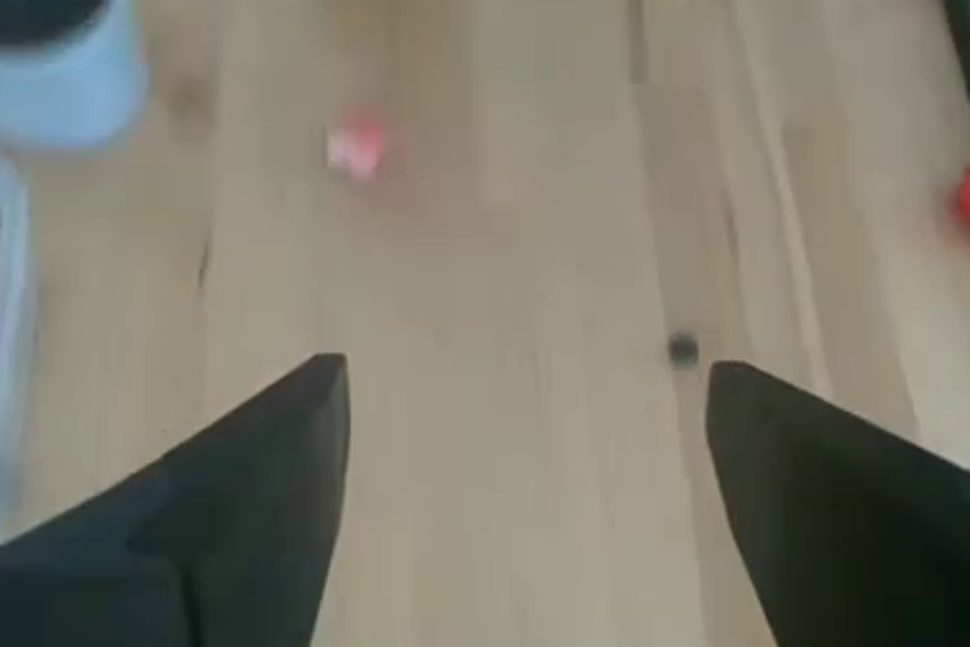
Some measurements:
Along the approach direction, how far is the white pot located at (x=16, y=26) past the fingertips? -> roughly 258 millimetres
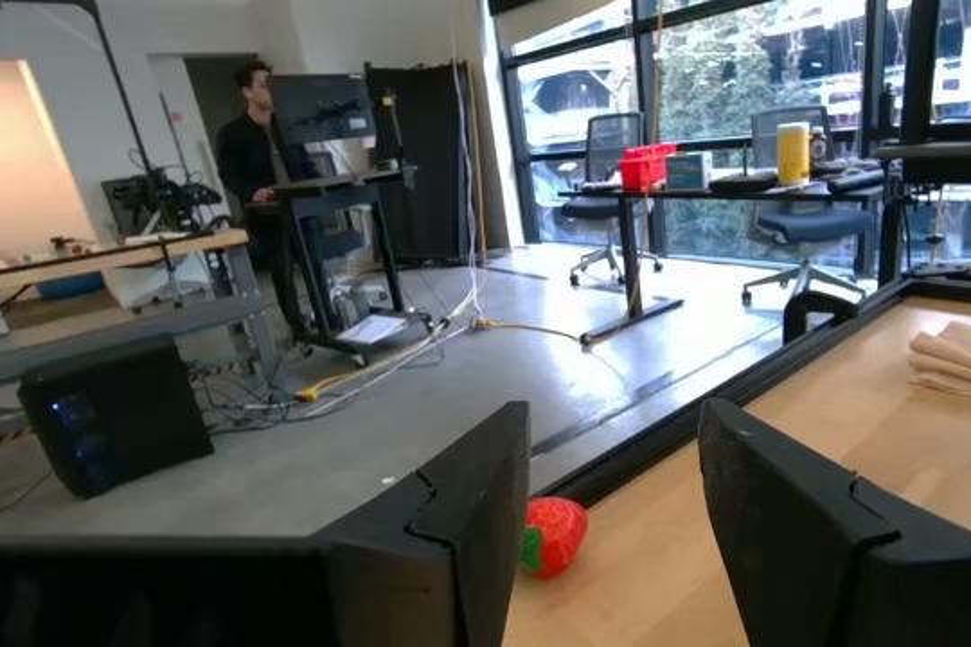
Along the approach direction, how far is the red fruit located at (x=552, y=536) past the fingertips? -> roughly 172 millimetres
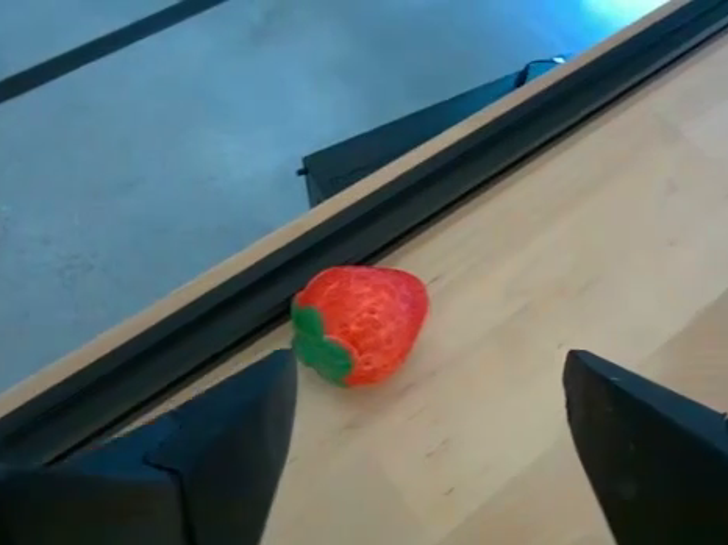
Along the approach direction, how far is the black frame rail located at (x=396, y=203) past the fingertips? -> roughly 116 millimetres
